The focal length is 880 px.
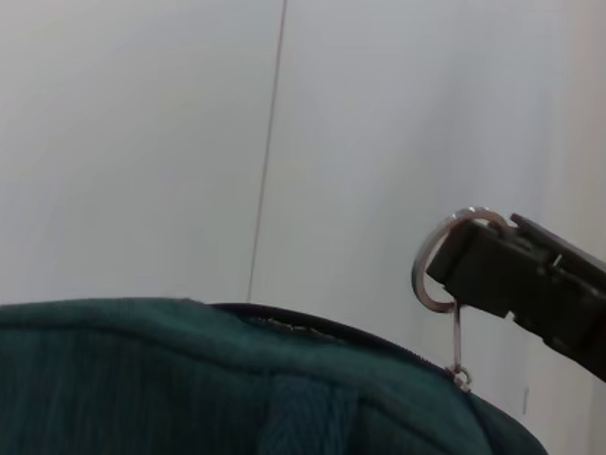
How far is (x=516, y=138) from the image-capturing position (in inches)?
50.95

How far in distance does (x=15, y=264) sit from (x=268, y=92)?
0.304 metres

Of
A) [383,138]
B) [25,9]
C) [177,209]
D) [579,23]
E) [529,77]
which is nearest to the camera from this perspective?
[25,9]

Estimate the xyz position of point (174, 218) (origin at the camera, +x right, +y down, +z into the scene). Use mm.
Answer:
(-98, -7, 670)

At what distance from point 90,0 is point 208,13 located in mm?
126

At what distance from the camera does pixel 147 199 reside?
642 mm

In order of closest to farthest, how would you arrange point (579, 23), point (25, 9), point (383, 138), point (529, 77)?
point (25, 9) → point (383, 138) → point (529, 77) → point (579, 23)

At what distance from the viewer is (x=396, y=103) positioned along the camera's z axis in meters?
0.970

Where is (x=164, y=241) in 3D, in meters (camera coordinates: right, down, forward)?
(-0.105, 0.010, 0.662)

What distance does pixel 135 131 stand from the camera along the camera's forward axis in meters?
0.628

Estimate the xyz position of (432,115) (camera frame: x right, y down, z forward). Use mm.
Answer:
(150, -131, 1050)

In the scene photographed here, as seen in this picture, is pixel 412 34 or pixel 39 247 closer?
pixel 39 247

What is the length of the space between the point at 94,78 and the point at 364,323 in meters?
0.448

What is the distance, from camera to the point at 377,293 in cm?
95.9

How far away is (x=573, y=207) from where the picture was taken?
1.557m

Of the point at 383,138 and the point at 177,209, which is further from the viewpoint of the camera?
the point at 383,138

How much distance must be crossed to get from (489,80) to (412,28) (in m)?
0.232

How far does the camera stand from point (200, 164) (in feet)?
2.273

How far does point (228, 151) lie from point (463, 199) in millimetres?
494

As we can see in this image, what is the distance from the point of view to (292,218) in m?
0.809

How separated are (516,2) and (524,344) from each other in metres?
0.504

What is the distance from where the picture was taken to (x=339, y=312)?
89.4 centimetres

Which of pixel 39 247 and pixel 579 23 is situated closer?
pixel 39 247
